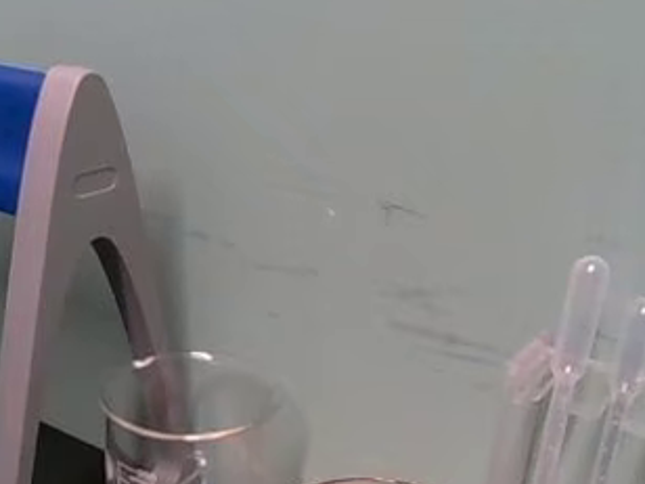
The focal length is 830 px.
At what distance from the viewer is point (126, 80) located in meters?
0.482

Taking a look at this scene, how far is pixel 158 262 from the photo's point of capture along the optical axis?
504 mm

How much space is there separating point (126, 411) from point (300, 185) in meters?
0.151

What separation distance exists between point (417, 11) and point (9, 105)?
0.197 m

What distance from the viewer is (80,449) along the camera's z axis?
568 millimetres

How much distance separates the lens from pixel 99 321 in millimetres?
544

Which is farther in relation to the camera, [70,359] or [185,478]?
[70,359]

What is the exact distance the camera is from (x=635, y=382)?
1.090ft

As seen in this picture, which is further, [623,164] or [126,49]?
[126,49]

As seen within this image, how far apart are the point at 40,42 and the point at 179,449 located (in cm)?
27.2

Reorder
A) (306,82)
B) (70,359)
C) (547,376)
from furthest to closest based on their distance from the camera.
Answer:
(70,359), (306,82), (547,376)

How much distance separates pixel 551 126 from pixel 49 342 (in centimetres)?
25.2

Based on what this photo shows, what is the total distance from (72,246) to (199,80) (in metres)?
0.121

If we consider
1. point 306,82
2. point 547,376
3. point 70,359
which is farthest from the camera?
point 70,359

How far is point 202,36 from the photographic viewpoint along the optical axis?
0.447 metres

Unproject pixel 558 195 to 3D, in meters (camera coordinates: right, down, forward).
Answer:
(0.104, -0.020, 0.365)

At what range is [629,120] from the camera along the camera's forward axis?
1.125 ft

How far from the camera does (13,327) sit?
0.388m

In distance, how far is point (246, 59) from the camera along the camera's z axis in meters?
0.436

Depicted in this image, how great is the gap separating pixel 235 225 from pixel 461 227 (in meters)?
0.135

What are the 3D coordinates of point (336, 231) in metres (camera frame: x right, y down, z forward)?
(0.007, -0.005, 0.431)

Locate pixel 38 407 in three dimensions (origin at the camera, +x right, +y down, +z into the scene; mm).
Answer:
(-137, 80, 393)

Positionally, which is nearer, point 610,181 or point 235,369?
point 610,181
